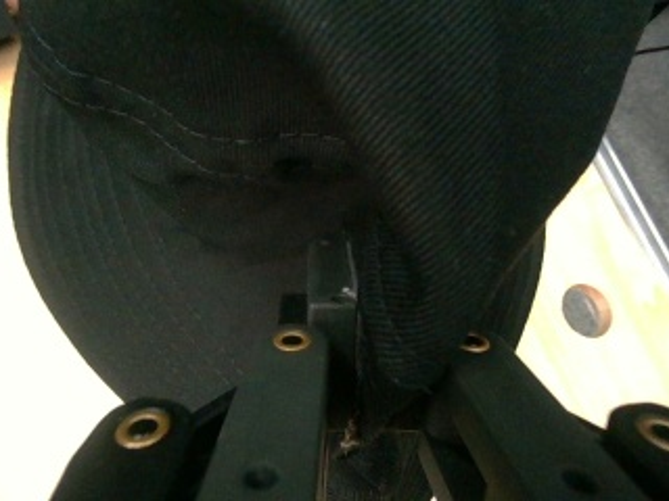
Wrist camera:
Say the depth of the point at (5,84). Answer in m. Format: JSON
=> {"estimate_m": 0.408}
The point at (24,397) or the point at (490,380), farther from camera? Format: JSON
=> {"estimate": "point at (24,397)"}
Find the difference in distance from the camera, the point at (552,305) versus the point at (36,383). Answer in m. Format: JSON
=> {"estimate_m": 0.086}
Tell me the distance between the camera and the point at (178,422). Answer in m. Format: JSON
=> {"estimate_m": 0.059}
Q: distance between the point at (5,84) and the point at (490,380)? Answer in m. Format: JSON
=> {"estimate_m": 0.507}
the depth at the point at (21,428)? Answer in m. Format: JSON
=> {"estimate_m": 0.325}
